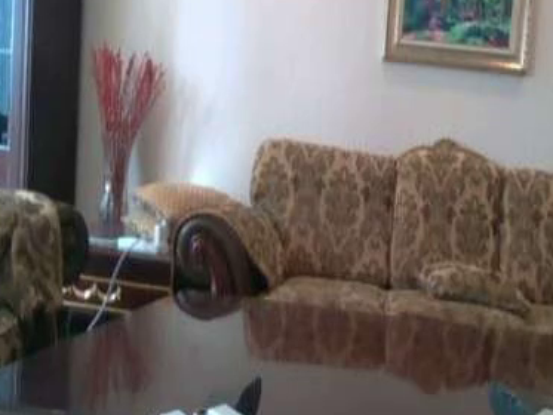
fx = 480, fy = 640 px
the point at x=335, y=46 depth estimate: 276 cm
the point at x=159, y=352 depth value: 95 cm
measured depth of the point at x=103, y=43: 305 cm
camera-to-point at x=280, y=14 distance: 283 cm
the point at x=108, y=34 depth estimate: 305 cm
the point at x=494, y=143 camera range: 257 cm
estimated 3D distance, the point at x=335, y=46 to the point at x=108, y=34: 135 cm
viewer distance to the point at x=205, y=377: 85 cm
